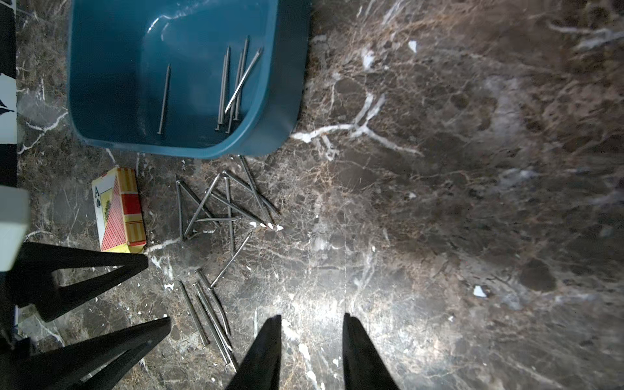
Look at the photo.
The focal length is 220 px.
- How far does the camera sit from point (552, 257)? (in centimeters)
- Roughly 12 cm from the viewpoint.
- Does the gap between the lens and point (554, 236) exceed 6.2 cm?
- Yep.
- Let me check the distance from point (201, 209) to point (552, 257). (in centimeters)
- approx 28 cm
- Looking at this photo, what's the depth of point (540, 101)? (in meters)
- It's roughly 0.12 m from the lens.
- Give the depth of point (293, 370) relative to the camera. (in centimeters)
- 19 cm from the camera.
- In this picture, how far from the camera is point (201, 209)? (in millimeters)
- It's roughly 236 mm from the lens.
